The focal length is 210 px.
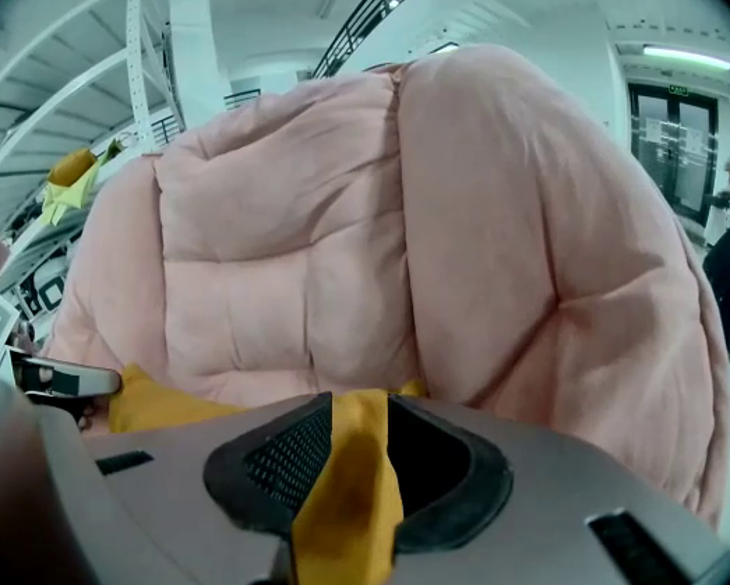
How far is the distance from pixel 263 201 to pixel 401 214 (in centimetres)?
14.8

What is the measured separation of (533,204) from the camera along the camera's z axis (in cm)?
9.2

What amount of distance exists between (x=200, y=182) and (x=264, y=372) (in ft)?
0.824

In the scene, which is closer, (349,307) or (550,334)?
(550,334)

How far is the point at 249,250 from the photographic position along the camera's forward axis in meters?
0.231

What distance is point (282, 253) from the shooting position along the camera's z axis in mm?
236

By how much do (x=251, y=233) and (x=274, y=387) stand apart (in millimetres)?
183

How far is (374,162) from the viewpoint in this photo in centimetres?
19.9

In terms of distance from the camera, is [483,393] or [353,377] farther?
[353,377]

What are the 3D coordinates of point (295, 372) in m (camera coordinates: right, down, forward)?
(-0.081, 0.093, 0.229)

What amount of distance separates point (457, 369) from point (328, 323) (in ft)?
0.400

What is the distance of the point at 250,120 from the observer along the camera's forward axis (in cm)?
19.1

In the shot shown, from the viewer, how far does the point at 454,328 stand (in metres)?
0.144

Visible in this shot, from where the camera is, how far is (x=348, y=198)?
0.202 meters

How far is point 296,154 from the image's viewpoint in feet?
0.634

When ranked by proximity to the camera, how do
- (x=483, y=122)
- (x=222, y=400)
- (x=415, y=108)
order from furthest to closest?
1. (x=222, y=400)
2. (x=415, y=108)
3. (x=483, y=122)

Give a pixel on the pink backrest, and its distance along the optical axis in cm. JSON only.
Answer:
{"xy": [286, 249], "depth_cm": 23.2}

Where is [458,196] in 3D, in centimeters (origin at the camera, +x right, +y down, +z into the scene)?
(6.7, -6.9, 13.7)
